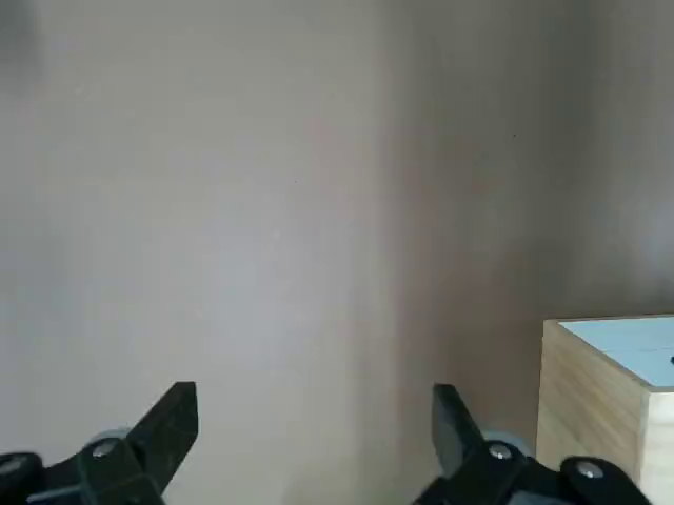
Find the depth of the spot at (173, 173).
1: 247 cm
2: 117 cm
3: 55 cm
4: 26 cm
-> 3
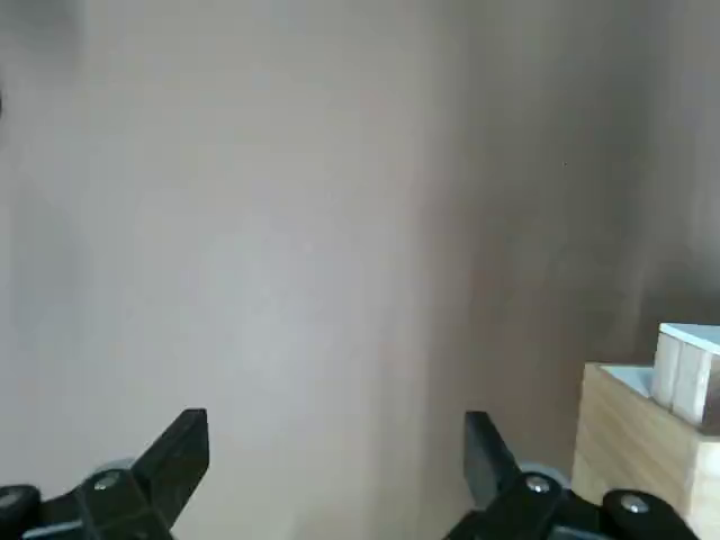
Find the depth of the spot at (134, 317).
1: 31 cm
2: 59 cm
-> 2
